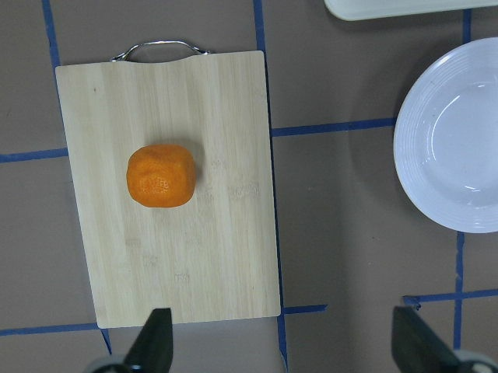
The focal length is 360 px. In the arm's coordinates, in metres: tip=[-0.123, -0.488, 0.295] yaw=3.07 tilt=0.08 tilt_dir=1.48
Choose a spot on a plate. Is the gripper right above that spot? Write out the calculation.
Plate: pixel (447, 123)
Spot straight below the gripper: (261, 191)
Error right in the picture ≈ 0.224 m
Error up in the picture ≈ 0.079 m
Picture right, in the arm's axes = (cos(yaw), sin(yaw)) = (cos(3.07), sin(3.07)) = (-0.997, 0.072)
Picture up, in the arm's axes = (-sin(yaw), cos(yaw)) = (-0.072, -0.997)
Move = error right × picture right + error up × picture up = 0.224 × (-0.997, 0.072) + 0.079 × (-0.072, -0.997) = (-0.229, -0.063) m
Target = tip + move = (-0.123, -0.488) + (-0.229, -0.063) = (-0.352, -0.551) m
Length of the move = √((-0.229)² + (-0.063)²) = 0.238 m
Lined up (within 0.02 m)? 0.238 ≥ 0.02, so no
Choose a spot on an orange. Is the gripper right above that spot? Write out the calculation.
Orange: pixel (161, 170)
Spot straight below the gripper: (261, 191)
Error right in the picture ≈ -0.106 m
Error up in the picture ≈ 0.036 m
Picture right, in the arm's axes = (cos(yaw), sin(yaw)) = (cos(3.07), sin(3.07)) = (-0.997, 0.072)
Picture up, in the arm's axes = (-sin(yaw), cos(yaw)) = (-0.072, -0.997)
Move = error right × picture right + error up × picture up = -0.106 × (-0.997, 0.072) + 0.036 × (-0.072, -0.997) = (0.103, -0.044) m
Target = tip + move = (-0.123, -0.488) + (0.103, -0.044) = (-0.020, -0.532) m
Length of the move = √(0.103² + (-0.044)²) = 0.112 m
Lined up (within 0.02 m)? 0.112 ≥ 0.02, so no
